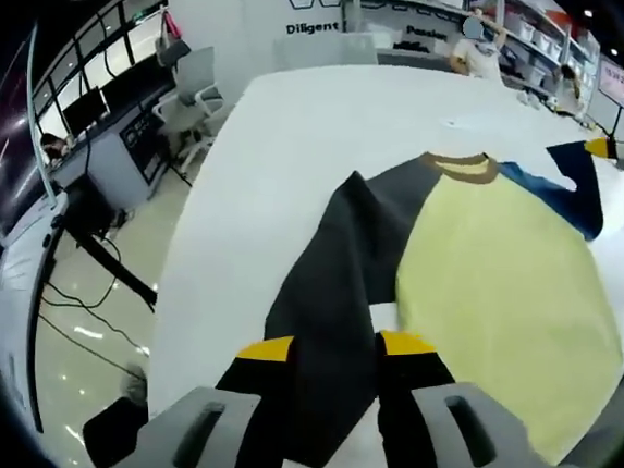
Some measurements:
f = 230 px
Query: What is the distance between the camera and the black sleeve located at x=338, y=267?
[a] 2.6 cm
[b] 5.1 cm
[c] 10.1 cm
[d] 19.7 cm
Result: [d]
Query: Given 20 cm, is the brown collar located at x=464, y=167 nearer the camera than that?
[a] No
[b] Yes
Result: [a]
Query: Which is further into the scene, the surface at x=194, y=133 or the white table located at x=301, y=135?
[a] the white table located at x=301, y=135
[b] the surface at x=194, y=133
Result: [b]
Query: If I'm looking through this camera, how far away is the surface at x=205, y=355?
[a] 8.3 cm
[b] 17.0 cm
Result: [b]
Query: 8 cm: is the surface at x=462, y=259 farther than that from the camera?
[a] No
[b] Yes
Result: [b]
